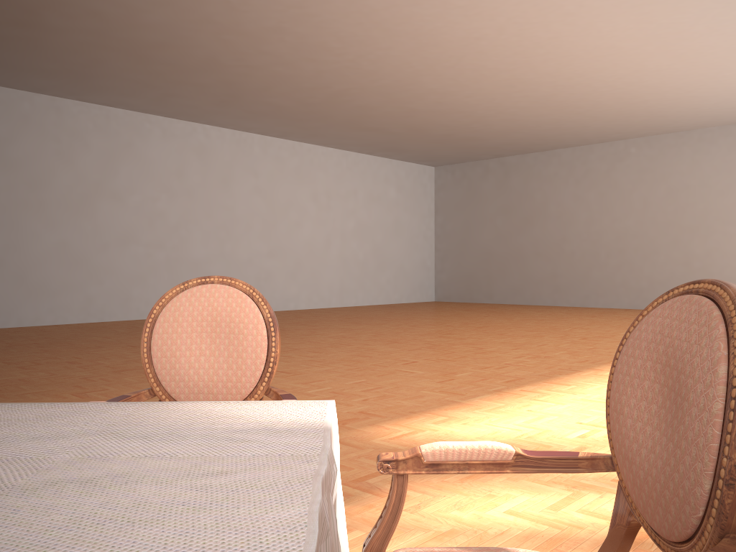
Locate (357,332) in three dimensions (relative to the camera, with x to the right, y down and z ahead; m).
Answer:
(-0.16, 0.74, 9.66)

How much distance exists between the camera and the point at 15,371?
603 cm

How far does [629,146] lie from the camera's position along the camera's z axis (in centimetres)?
1498

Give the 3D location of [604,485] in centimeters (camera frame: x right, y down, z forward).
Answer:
(104, 88, 279)

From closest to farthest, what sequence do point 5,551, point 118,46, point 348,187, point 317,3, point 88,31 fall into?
1. point 5,551
2. point 317,3
3. point 88,31
4. point 118,46
5. point 348,187

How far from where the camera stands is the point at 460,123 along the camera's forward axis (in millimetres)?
13373

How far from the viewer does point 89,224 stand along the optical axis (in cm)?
1162

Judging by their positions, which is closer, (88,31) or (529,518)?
(529,518)

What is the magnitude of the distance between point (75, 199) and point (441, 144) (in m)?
8.34

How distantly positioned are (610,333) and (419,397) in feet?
18.2

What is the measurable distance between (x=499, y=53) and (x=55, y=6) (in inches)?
225

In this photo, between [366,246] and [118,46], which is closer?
[118,46]

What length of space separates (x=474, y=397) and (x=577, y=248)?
1219cm

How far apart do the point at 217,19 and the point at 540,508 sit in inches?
279

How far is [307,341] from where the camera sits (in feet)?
27.6

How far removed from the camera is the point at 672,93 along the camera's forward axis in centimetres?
1108

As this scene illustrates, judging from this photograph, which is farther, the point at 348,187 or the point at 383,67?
the point at 348,187

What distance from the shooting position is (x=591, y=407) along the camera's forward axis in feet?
14.3

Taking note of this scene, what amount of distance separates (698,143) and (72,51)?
12.4 metres

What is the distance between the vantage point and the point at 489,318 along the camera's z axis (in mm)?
12424

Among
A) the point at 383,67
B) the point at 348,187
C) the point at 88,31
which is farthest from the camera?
the point at 348,187

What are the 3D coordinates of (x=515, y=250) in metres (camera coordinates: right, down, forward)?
(3.97, -0.89, 17.13)

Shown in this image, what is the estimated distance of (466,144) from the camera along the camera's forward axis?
50.9 ft
